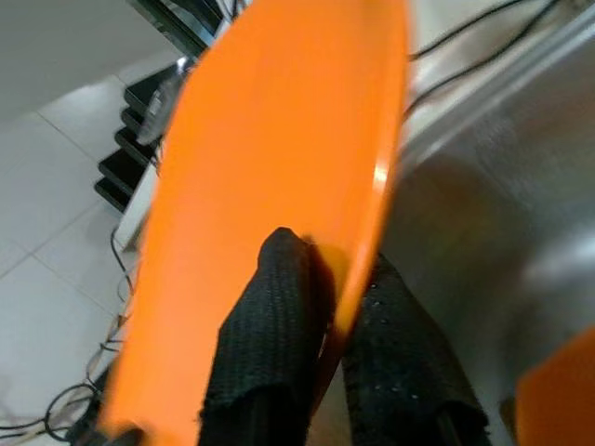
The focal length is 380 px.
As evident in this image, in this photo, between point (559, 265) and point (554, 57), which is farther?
point (559, 265)

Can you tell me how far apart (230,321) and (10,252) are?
94.3cm

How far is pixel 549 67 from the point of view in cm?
26.7

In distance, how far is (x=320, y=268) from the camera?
8.9cm

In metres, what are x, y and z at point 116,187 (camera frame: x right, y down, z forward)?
(-0.416, -0.071, 0.839)

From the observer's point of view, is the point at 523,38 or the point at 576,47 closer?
the point at 576,47

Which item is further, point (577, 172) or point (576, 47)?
point (577, 172)

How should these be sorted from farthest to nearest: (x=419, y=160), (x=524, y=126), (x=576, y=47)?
(x=419, y=160) > (x=524, y=126) > (x=576, y=47)

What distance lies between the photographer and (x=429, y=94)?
15.68 inches

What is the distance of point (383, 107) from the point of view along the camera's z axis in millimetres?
69

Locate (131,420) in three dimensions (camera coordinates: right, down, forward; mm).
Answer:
(-85, 103, 186)

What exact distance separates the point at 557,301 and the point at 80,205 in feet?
3.15

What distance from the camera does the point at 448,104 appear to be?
37.6 cm

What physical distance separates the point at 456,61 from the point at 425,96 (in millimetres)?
46

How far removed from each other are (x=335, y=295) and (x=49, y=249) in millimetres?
937

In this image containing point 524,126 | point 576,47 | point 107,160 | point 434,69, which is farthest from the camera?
point 107,160

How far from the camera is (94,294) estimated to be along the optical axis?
2.720 ft

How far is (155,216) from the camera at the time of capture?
10.00 inches

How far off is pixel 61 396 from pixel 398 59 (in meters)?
0.89

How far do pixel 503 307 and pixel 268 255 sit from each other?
33.5 centimetres

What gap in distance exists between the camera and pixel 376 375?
0.06m

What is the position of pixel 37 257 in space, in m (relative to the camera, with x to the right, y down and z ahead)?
(-0.576, 0.087, 0.804)

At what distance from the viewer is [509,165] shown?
0.31 metres
